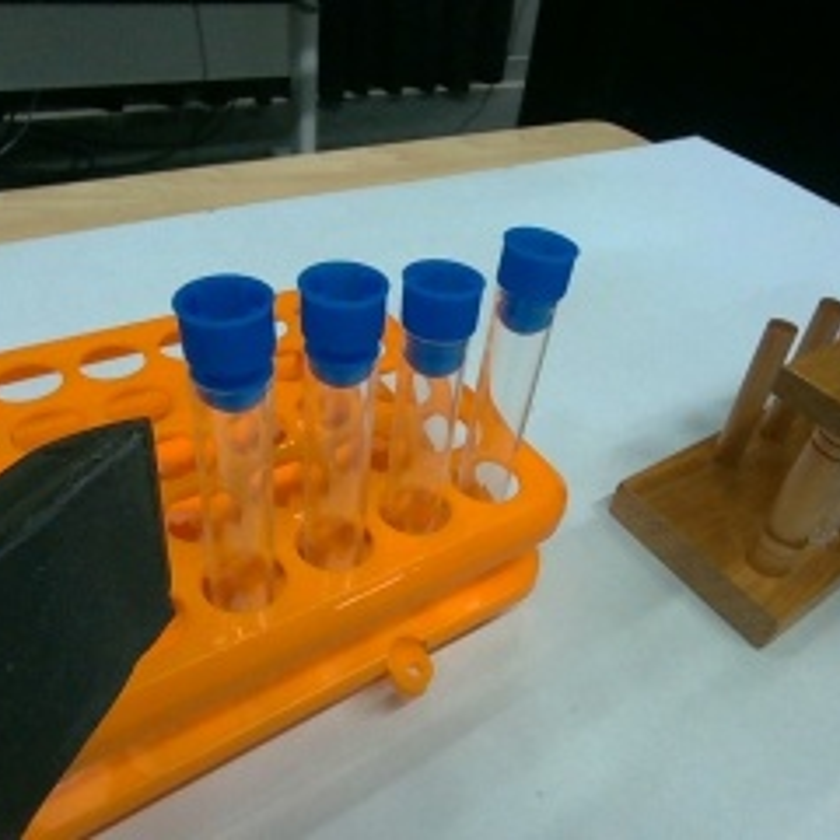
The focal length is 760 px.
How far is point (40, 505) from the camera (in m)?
0.066
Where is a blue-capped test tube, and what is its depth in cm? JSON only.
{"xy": [344, 288], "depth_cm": 14.0}
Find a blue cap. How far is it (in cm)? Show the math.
Position in the image: (225, 302)
Endpoints: (219, 274), (233, 410)
Span in pixels = sqrt((233 - 219)^2 + (410 - 274)^2) = 137 px
Real span ≈ 2.3 cm
Distance from the camera = focal length * real span / span in pixels = 760 * 2.3 / 137 = 12.8 cm
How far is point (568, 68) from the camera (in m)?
1.444
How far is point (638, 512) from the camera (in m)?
0.257
